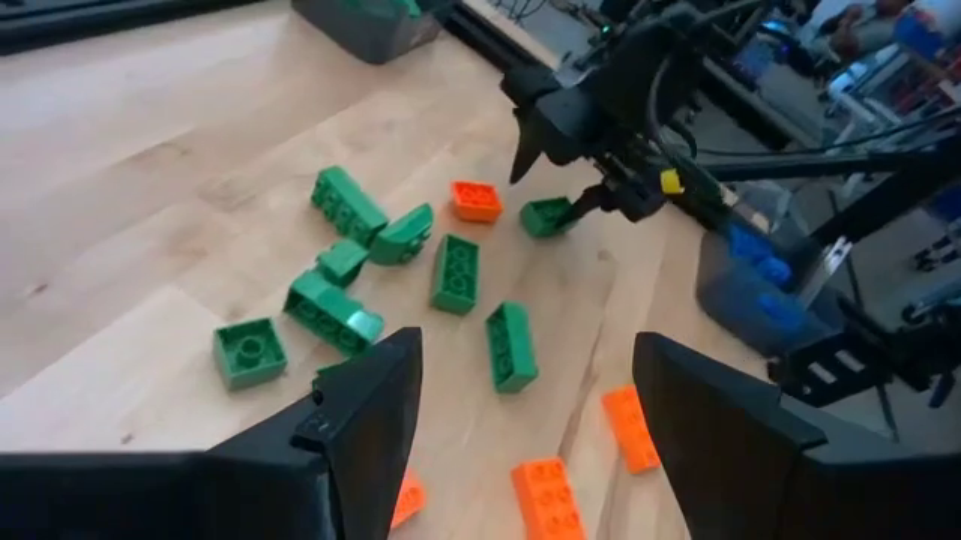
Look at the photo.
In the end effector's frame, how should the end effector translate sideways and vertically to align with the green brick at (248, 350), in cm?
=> 15.3 cm to the left, 8.7 cm down
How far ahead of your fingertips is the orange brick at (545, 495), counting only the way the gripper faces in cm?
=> about 15.5 cm
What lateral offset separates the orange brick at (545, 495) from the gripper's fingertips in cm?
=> 3.0 cm to the right
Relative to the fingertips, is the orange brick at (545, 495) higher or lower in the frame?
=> lower
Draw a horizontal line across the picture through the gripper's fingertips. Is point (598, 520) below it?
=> yes
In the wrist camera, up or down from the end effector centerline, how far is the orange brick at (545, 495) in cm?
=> 19.1 cm down
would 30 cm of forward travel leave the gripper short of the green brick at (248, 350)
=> no
